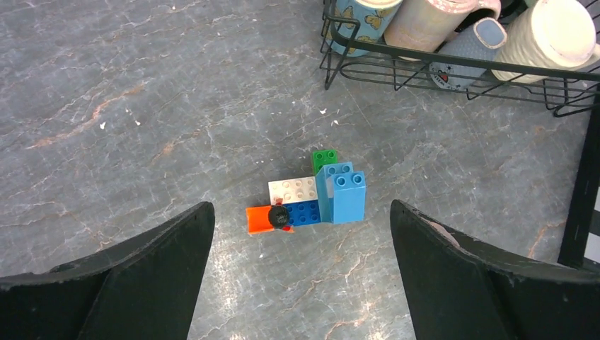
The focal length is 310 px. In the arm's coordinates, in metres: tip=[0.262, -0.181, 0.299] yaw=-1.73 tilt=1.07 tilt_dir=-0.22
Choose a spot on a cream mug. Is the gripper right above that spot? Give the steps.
Cream mug: at (550, 42)
Going straight down, the gripper lands at: (284, 220)
Gap right in the picture ≈ 0.333 m
Gap up in the picture ≈ 0.217 m
Picture right, in the arm's axes = (cos(yaw), sin(yaw)) = (cos(-1.73), sin(-1.73)) = (-0.159, -0.987)
Picture up, in the arm's axes = (-sin(yaw), cos(yaw)) = (0.987, -0.159)
Move = gap right × picture right + gap up × picture up = 0.333 × (-0.159, -0.987) + 0.217 × (0.987, -0.159) = (0.161, -0.363) m
New position = tip + move = (0.262, -0.181) + (0.161, -0.363) = (0.423, -0.544) m
Distance to move = √(0.161² + (-0.363)²) = 0.397 m
Lined up (within 0.02 m)? 0.397 ≥ 0.02, so no
